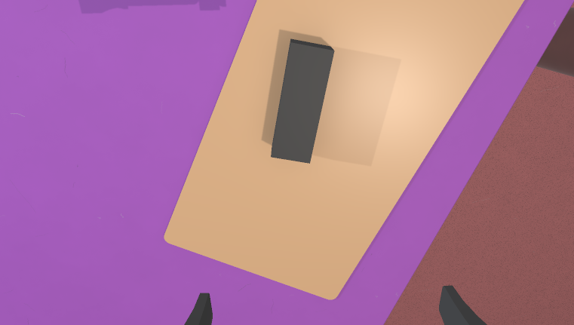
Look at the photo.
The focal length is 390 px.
Estimate the camera's range to the spot at [422, 65]. Report lengths in mm. Answer: 406 mm
Check if the spot at [434, 199] is closer to camera than the block at [301, 100]. True or false? Answer: false
Checking: how far is the spot at [556, 277] from my camera right now in mm? Answer: 1402 mm
What's the range from the camera to the spot at [173, 56] in mm? Answer: 405 mm
